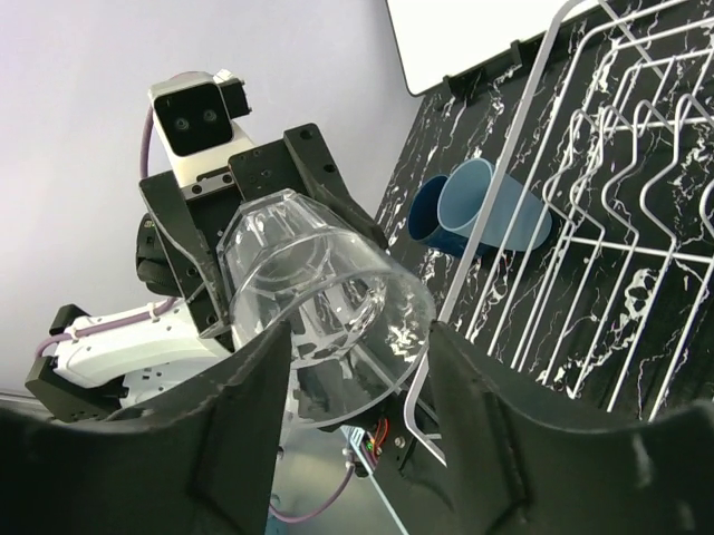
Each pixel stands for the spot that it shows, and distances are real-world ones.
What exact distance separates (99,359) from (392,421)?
0.358 meters

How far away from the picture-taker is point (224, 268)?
0.658ft

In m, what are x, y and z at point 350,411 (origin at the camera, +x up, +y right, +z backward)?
(-0.060, -0.004, -0.187)

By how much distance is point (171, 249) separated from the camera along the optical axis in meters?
0.249

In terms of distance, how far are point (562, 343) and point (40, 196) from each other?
75.9 centimetres

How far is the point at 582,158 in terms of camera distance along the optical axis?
45.3 centimetres

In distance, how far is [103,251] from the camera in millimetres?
721

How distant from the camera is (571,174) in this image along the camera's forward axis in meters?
0.460

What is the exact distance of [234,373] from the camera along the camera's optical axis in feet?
0.312

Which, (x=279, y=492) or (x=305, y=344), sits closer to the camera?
(x=305, y=344)

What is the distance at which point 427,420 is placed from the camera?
52.3 cm

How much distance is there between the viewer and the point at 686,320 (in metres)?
0.324

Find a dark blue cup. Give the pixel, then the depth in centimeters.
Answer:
[422,214], 56.0 centimeters

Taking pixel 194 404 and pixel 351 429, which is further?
pixel 351 429

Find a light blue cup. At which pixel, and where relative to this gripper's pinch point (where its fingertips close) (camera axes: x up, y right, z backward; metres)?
(497, 206), offset (0.084, 0.135, -0.278)

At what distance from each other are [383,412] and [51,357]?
39.6 cm

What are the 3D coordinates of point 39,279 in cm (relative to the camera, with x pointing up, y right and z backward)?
(-1.1, -52.0, -69.8)

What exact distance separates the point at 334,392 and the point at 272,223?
0.078 meters

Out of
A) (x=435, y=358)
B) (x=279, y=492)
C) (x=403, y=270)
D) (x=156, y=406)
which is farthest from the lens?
(x=279, y=492)
